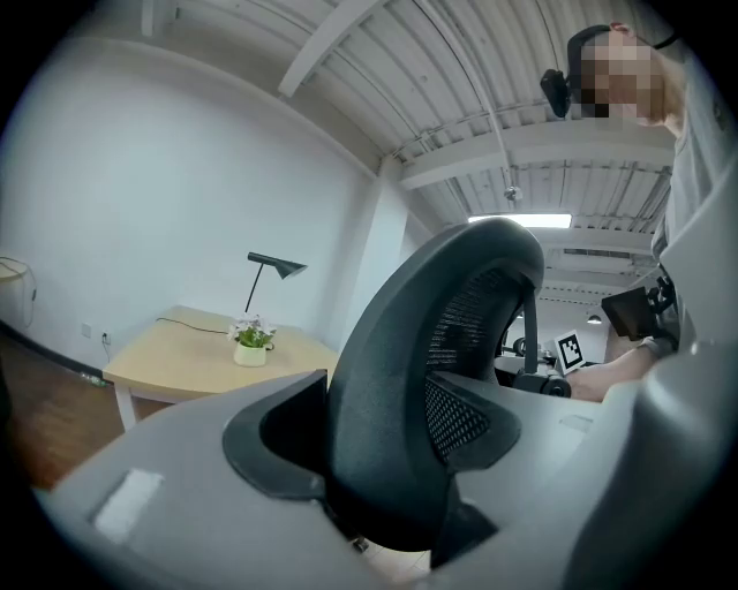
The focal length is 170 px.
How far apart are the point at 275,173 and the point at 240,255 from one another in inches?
28.78

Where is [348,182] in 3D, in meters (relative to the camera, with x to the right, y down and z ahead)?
(-0.227, -1.150, 1.661)

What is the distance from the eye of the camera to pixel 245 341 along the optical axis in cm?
54.5

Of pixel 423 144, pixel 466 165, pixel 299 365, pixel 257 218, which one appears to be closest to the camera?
pixel 299 365

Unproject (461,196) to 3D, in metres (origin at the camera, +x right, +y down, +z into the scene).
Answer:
(1.335, -1.382, 2.183)

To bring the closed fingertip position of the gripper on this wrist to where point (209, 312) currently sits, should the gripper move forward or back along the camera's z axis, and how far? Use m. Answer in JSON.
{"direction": "forward", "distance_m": 0.873}

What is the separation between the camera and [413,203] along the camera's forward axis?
2344 mm

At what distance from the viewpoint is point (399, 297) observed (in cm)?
7.5

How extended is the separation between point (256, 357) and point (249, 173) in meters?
1.354

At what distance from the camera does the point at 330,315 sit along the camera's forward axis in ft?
5.591

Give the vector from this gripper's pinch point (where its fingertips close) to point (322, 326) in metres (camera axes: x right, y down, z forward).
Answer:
(-0.480, 0.300, 1.548)

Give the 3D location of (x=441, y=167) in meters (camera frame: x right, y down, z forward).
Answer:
(0.721, -1.259, 1.481)

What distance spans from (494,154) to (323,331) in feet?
7.552

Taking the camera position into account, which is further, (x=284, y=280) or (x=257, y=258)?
(x=284, y=280)

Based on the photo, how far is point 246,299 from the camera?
3.867ft

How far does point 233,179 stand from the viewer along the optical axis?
964 millimetres

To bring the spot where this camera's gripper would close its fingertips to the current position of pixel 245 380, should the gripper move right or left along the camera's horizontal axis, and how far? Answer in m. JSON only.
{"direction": "left", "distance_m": 0.405}

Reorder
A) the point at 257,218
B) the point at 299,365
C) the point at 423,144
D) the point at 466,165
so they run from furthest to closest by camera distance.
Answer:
1. the point at 423,144
2. the point at 466,165
3. the point at 257,218
4. the point at 299,365

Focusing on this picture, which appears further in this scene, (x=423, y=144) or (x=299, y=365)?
(x=423, y=144)

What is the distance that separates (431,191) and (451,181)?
385 millimetres

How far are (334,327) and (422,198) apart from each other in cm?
230.6

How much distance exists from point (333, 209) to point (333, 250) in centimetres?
41.5

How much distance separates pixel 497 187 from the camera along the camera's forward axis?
5.749ft

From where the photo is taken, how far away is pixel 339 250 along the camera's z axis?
1704 mm

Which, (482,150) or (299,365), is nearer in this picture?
(299,365)

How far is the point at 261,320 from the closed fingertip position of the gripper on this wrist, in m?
0.636

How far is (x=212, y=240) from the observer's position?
3.142 feet
